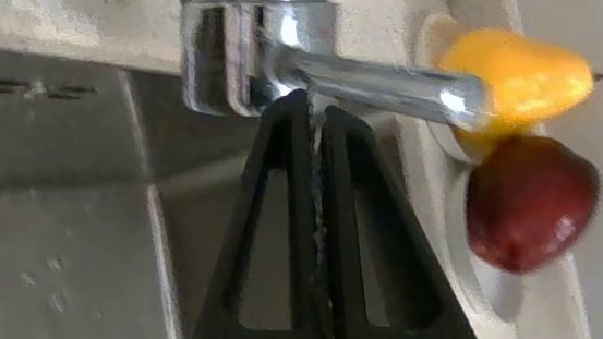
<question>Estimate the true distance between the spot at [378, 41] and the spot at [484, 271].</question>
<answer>It comes to 15.9 cm.</answer>
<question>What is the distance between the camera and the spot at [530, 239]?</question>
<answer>43.7 cm or so.</answer>
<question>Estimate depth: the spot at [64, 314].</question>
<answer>About 44.3 cm from the camera.</answer>
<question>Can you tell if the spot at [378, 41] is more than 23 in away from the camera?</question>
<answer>No</answer>
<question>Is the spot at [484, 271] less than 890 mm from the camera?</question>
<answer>Yes</answer>
